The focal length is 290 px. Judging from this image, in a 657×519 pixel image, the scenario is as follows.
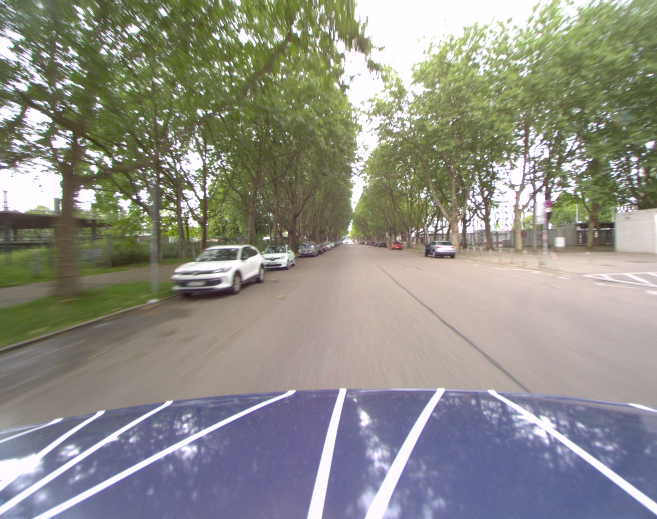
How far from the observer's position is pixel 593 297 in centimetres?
810

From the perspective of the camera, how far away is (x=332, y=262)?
2341cm

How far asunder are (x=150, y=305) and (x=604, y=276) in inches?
704

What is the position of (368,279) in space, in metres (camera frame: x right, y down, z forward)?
(1.77, 0.84, 12.61)

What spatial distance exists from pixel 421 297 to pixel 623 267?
15.0m

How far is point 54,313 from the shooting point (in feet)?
24.6

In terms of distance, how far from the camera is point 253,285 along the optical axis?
41.1 ft

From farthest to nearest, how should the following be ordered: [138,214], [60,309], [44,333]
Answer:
[138,214] > [60,309] > [44,333]

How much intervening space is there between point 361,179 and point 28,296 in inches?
2594

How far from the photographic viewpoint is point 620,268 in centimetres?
1475

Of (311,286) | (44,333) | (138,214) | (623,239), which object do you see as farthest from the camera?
(138,214)

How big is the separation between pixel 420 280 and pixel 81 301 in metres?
11.1

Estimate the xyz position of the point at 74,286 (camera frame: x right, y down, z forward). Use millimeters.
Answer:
(-6901, 711, 8366)

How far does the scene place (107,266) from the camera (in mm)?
19236

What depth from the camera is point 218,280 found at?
890cm

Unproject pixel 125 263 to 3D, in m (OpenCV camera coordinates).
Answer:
(-13.58, 0.24, 20.31)

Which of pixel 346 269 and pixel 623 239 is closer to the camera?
pixel 346 269

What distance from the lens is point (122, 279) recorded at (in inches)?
559

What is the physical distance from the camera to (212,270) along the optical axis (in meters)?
9.12

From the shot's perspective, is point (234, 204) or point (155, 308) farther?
point (234, 204)

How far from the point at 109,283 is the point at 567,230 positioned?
53.8 meters

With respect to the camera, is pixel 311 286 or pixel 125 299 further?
pixel 311 286

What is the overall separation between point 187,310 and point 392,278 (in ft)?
26.2
